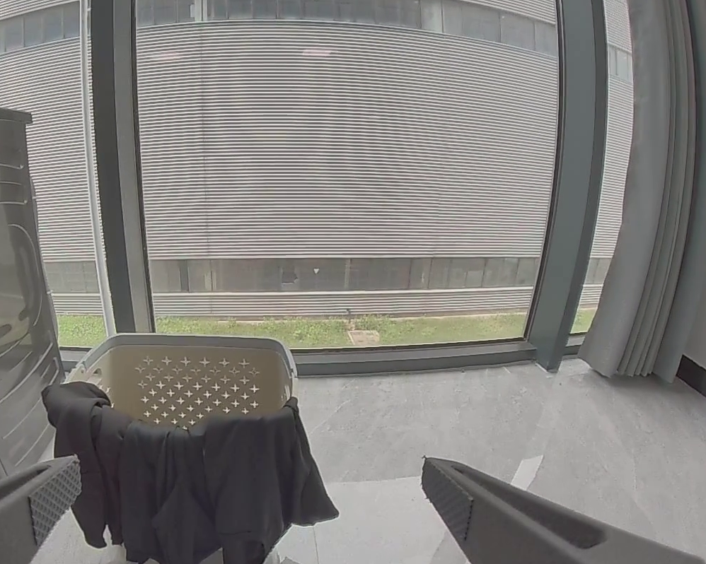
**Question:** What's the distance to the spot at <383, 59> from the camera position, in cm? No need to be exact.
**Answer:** 101 centimeters

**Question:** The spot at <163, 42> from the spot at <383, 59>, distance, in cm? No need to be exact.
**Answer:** 64 centimeters

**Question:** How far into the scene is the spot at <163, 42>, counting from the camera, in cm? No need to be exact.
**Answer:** 82 centimeters

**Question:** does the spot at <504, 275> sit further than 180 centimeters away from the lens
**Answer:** no

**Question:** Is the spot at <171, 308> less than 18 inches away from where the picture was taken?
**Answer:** no

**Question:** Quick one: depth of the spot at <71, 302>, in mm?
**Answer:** 967 millimeters

